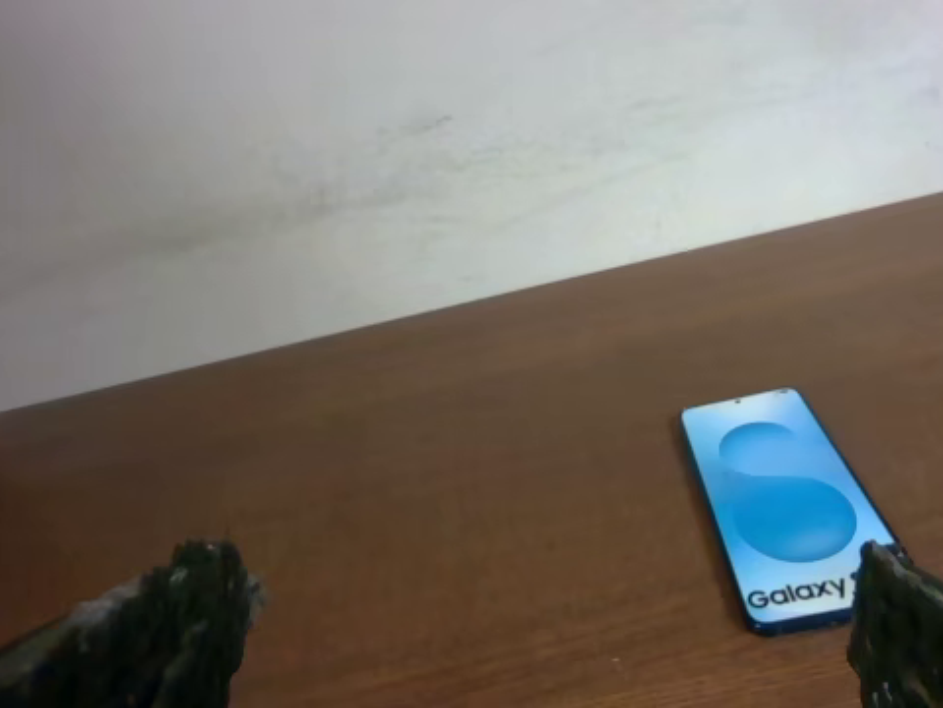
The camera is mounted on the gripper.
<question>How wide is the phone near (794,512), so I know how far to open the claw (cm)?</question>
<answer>7.5 centimeters</answer>
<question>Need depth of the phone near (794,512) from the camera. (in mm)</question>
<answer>311 millimeters</answer>
